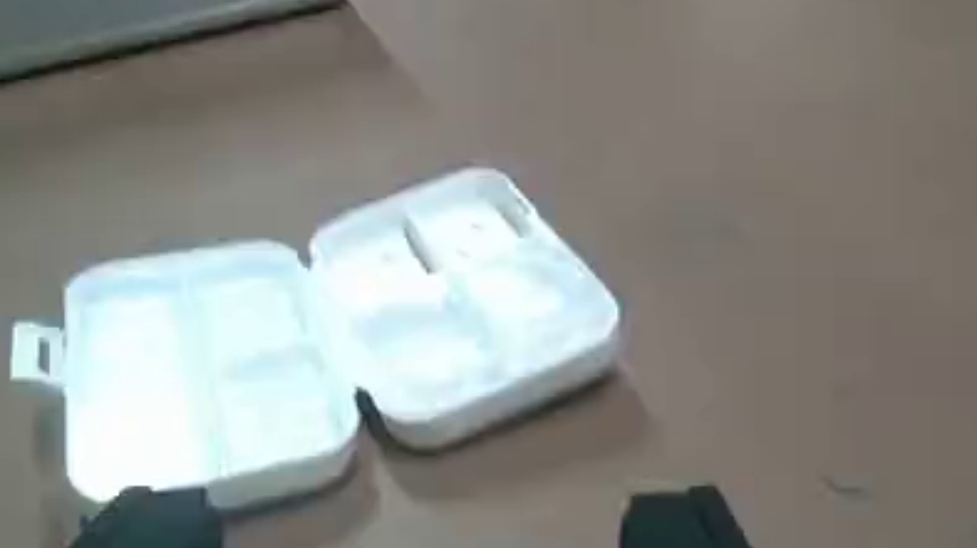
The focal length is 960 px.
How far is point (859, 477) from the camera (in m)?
0.247
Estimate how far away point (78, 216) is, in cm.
39.6
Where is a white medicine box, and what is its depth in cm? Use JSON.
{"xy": [209, 365], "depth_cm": 28.5}
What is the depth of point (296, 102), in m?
0.469
